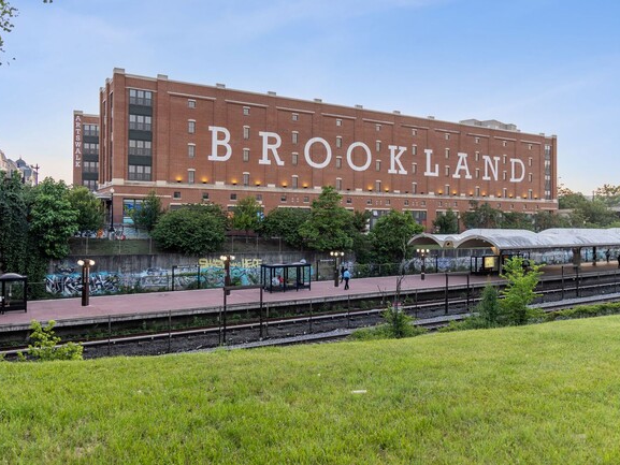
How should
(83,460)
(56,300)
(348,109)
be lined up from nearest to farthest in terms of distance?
(83,460) < (56,300) < (348,109)

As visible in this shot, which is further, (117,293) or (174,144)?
(174,144)

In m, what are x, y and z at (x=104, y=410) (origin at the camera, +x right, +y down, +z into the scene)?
(-2.40, 2.09, 5.35)

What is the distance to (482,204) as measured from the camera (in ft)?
237

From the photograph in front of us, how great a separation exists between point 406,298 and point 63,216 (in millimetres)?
23264

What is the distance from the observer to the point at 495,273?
40.6m

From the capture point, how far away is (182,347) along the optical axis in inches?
750

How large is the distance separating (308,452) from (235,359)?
4352 millimetres

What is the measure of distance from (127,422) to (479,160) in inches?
3190

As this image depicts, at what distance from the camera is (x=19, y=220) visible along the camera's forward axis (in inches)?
1152

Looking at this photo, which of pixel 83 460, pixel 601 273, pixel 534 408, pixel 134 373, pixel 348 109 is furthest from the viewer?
pixel 348 109

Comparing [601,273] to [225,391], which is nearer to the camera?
[225,391]

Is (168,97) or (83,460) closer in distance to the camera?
(83,460)

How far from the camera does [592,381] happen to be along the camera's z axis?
6149mm

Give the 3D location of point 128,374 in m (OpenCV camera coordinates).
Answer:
(-2.83, 2.21, 7.11)

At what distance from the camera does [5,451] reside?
173 inches

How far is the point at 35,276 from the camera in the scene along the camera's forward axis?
29.4 metres

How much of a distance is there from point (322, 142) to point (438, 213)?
924 inches

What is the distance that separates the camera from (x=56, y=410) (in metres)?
5.33

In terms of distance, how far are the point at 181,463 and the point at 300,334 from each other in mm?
17462

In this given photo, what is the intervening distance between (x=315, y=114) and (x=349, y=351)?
58.3 metres

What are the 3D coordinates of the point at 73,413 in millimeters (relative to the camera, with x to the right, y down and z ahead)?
(-2699, 2075, 5236)

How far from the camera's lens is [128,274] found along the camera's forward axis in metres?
31.5
